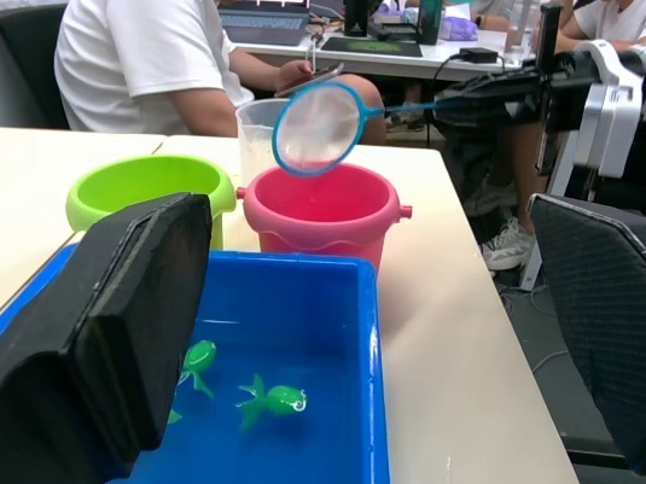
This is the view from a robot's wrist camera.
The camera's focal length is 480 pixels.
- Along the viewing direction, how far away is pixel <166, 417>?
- I'd say 7.4 cm.
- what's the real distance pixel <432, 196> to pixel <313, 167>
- I'd say 22.0 cm.
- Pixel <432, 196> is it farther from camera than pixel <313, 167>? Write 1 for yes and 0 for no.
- 1
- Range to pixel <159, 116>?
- The camera is 88.9 cm from pixel <159, 116>.
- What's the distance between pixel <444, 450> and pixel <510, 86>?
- Estimated: 24.1 cm.
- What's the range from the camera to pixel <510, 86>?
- Roughly 32.3 cm.
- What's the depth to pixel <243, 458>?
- It's roughly 25.1 cm from the lens.
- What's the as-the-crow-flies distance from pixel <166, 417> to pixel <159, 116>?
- Roughly 90.0 cm.
